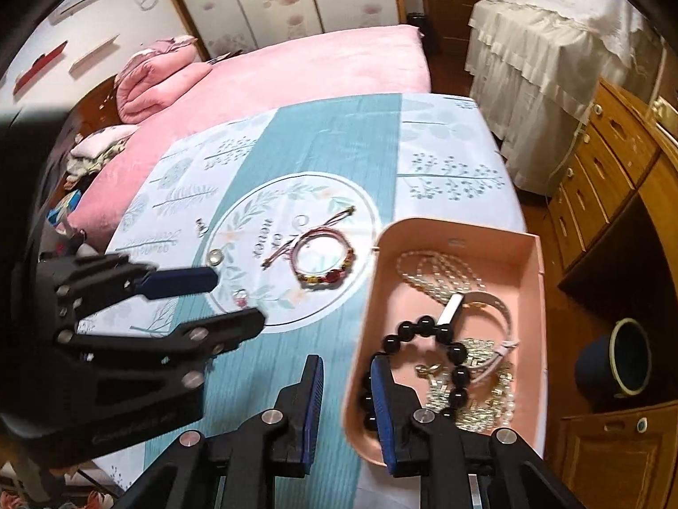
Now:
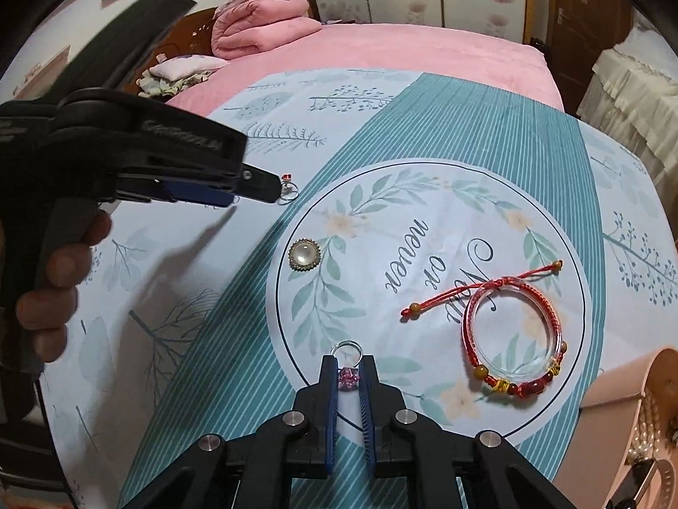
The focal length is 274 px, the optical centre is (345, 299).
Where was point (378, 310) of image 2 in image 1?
[252, 269]
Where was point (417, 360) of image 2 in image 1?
[272, 284]
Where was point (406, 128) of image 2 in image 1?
[262, 163]
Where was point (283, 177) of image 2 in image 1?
[197, 221]
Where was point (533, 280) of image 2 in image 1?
[332, 224]
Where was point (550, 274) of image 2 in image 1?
[346, 216]
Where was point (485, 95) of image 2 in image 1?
[320, 110]
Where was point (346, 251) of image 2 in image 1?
[234, 248]
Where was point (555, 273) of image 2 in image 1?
[350, 214]
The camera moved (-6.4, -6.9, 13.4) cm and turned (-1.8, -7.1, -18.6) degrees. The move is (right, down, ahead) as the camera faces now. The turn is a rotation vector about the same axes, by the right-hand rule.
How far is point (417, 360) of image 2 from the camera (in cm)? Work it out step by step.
In image 1: (272, 284)
Lens distortion: small
Corrected for the turn = (272, 284) rotated by (1.8, 7.1, 18.6) degrees = (316, 259)
Shift in x = 316 − 417 = -101 px
Pixels from centre = 316 − 345 = -29 px
Depth = (focal length × move right − pixels from centre × move ahead) / shift = (274 × (-6.4) − (-29) × 13.4) / (-101) = (-1753.6 − (-388.6)) / (-101) = -1365 / (-101) = 13.5 cm
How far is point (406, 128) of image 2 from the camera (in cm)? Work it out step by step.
In image 1: (262, 163)
Lens distortion: too large to triangulate
Estimated depth ≈ 21.3 cm
